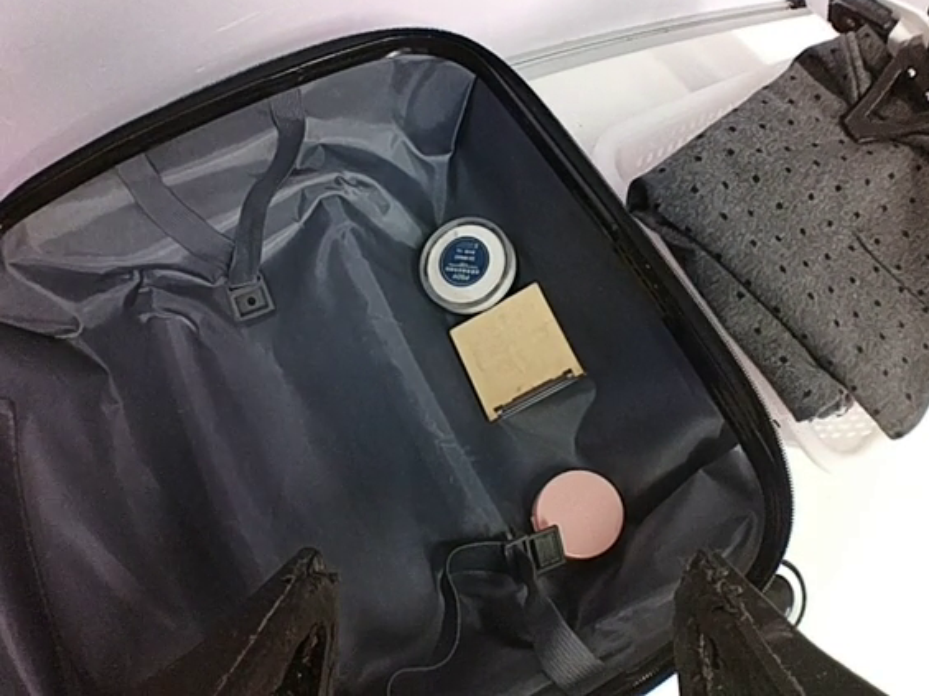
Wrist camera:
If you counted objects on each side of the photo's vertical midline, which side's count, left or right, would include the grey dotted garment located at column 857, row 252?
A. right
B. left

A

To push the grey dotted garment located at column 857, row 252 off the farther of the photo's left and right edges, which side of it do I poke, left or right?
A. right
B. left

A

